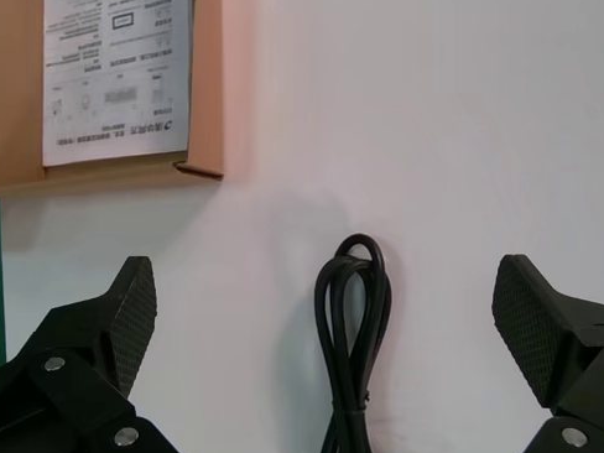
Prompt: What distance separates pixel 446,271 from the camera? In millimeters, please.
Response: 323 mm.

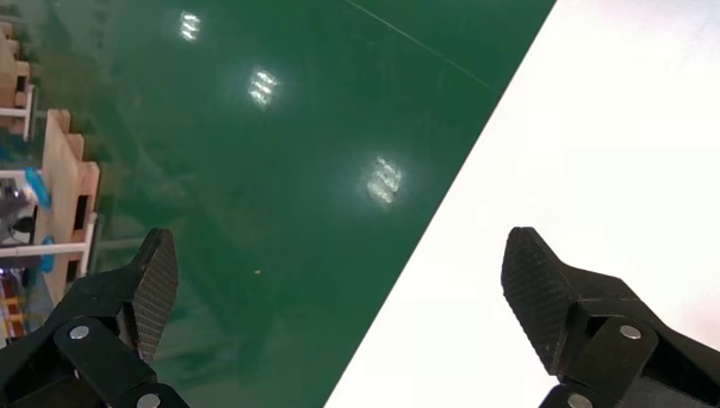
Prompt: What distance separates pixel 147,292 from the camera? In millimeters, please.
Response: 128 mm.

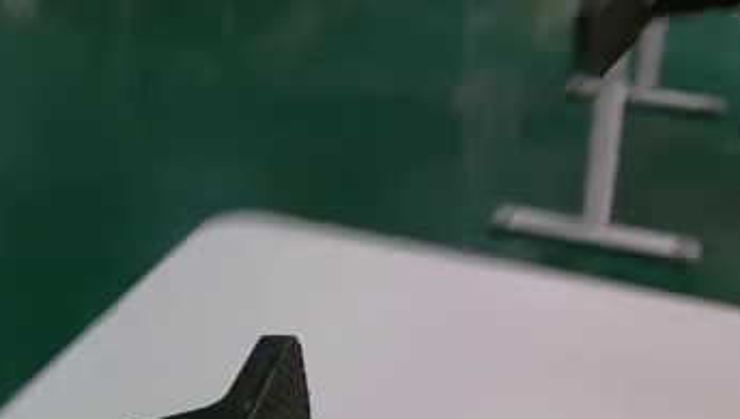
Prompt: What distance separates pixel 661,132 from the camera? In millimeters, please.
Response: 2786 mm.

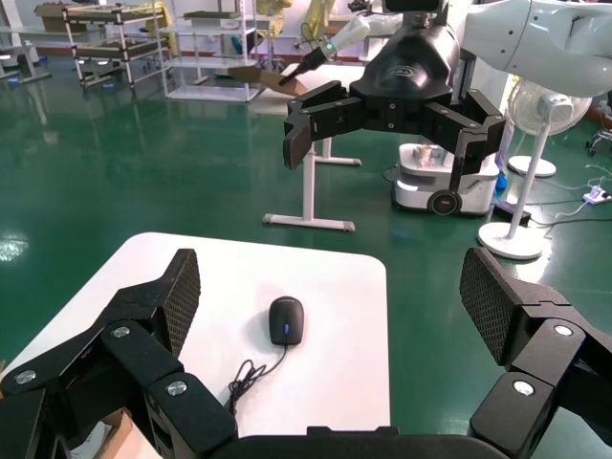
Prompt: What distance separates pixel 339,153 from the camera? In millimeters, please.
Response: 3281 mm.

